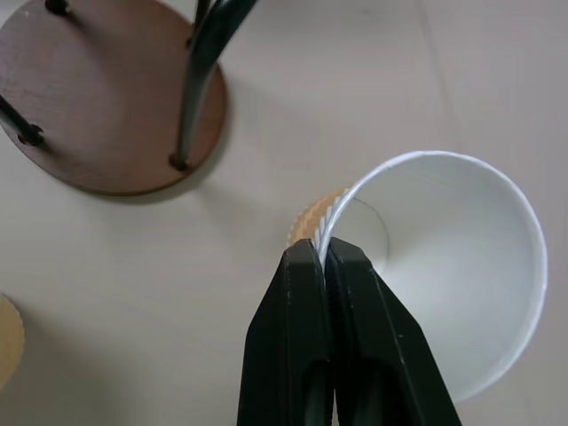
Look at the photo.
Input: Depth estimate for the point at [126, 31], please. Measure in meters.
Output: The depth is 0.185 meters.
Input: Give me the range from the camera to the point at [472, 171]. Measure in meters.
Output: About 0.088 meters from the camera.
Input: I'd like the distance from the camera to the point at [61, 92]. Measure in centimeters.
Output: I'd estimate 17.1 centimeters.
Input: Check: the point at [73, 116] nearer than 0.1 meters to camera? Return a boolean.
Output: false
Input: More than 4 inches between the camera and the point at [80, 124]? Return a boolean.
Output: true
